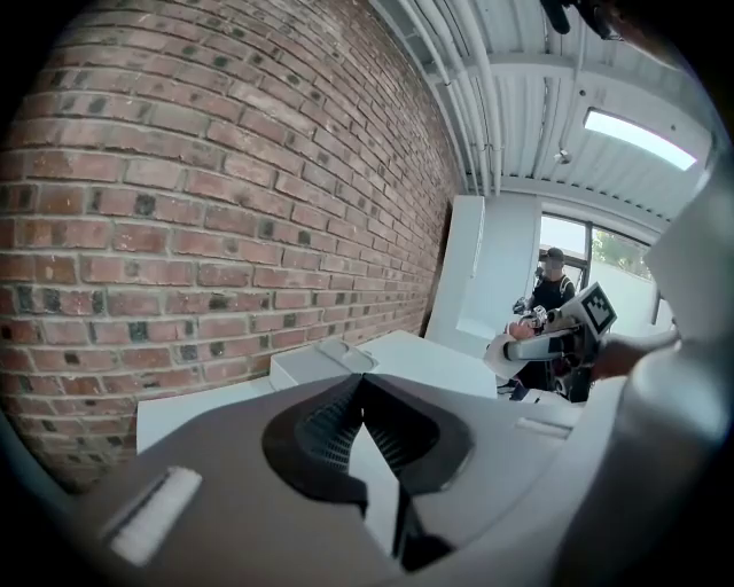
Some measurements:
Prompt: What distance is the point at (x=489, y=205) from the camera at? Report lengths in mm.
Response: It's about 2239 mm away.

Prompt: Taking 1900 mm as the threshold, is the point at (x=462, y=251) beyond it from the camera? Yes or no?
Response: No

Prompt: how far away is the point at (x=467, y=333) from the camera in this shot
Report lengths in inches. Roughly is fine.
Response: Roughly 52 in from the viewpoint.

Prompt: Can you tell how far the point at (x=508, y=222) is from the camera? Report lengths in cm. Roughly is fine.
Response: 210 cm or so.

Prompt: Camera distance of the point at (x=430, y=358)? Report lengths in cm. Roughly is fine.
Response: I'd estimate 79 cm.

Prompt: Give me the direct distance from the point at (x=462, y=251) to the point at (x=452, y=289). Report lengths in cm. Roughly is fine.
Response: They're about 34 cm apart.

